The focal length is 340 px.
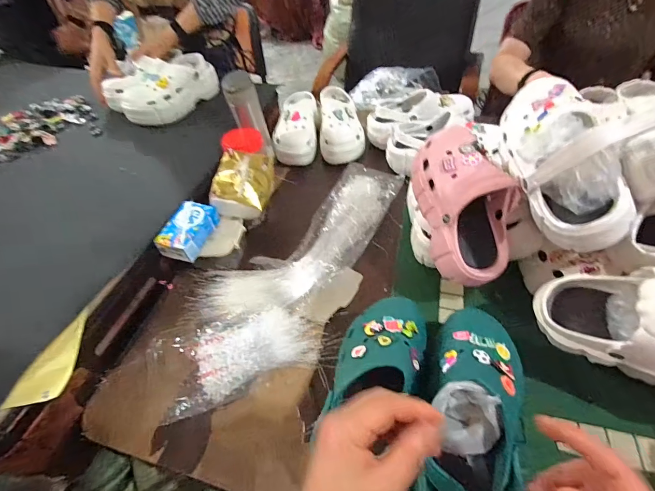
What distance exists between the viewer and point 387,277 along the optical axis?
62.8cm

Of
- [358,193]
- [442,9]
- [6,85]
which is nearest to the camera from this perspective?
[358,193]

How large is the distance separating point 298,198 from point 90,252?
501 millimetres

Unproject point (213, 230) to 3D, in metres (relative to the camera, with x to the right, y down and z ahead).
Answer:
(-0.215, -0.029, 0.651)

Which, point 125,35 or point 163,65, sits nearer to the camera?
point 163,65

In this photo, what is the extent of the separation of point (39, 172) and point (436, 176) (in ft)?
2.80

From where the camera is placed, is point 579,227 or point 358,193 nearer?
point 579,227

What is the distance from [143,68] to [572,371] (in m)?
1.09

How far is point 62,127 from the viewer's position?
2.801 ft

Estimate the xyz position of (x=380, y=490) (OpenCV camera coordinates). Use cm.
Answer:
(3.5, 16.1, 22.6)

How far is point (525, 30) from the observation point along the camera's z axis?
38.32 inches

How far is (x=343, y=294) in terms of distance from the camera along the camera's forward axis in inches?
24.00

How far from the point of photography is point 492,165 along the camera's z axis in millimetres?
499

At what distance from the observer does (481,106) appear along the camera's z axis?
117.4cm

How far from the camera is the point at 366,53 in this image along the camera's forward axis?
141.8cm

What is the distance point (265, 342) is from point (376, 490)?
33.9 centimetres

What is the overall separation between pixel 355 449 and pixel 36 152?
95.7 centimetres

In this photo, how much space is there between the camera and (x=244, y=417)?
48.6 centimetres

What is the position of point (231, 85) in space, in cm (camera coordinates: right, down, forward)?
(-19.7, -32.8, 70.9)

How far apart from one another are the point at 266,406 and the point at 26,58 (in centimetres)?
182.7

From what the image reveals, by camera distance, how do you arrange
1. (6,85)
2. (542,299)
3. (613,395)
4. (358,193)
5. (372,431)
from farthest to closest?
(6,85) → (358,193) → (613,395) → (542,299) → (372,431)

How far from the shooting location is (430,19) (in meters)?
1.30
